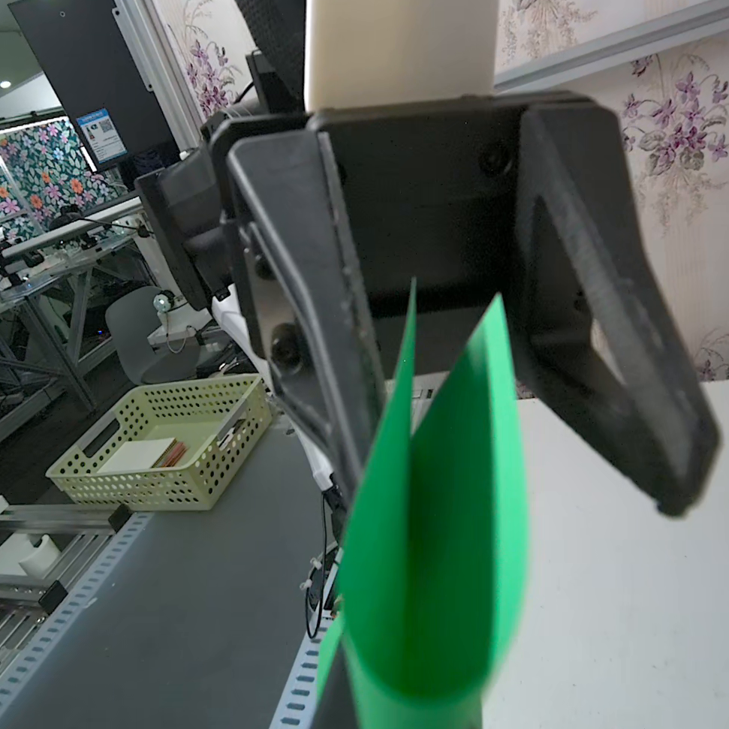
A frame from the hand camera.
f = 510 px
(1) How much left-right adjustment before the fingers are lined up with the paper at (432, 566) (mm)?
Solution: right by 7
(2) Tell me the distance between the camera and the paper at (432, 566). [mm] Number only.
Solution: 74
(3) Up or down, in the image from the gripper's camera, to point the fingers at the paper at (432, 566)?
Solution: up
